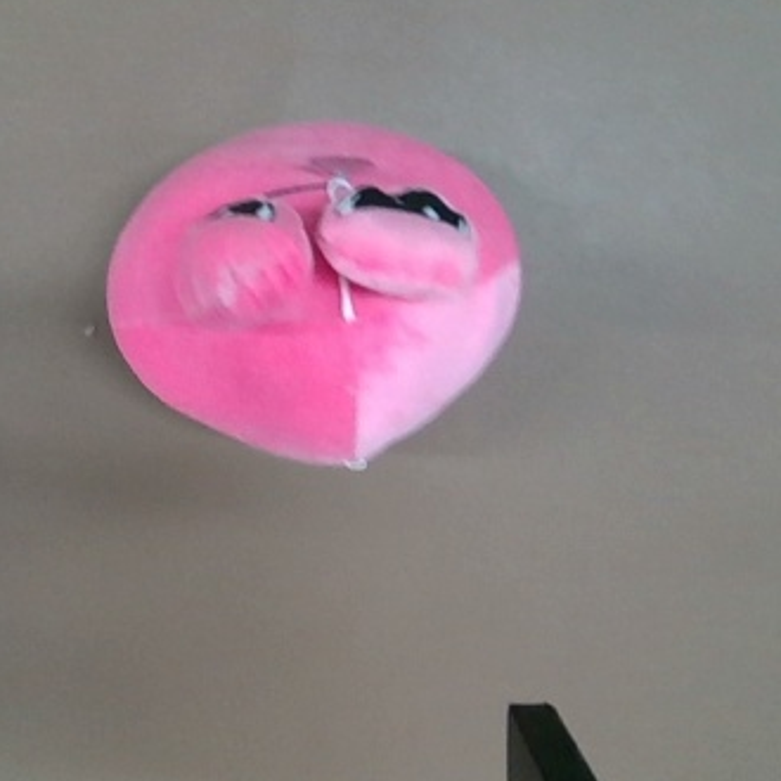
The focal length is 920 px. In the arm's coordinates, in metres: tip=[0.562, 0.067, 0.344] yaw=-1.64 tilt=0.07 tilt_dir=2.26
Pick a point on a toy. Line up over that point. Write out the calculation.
Toy: at (318, 278)
Spot straight below the gripper: (294, 442)
Gap right in the image ≈ 0.011 m
Gap up in the image ≈ 0.070 m
Image right, in the arm's axes = (cos(yaw), sin(yaw)) = (cos(-1.64), sin(-1.64)) = (-0.069, -0.998)
Image up, in the arm's axes = (-sin(yaw), cos(yaw)) = (0.998, -0.069)
Move = gap right × image right + gap up × image up = 0.011 × (-0.069, -0.998) + 0.070 × (0.998, -0.069) = (0.069, -0.016) m
Goal = tip + move = (0.562, 0.067) + (0.069, -0.016) = (0.631, 0.051) m
Length of the move = √(0.069² + (-0.016)²) = 0.071 m
Lined up before the move (within 0.02 m)? 0.071 ≥ 0.02, so no
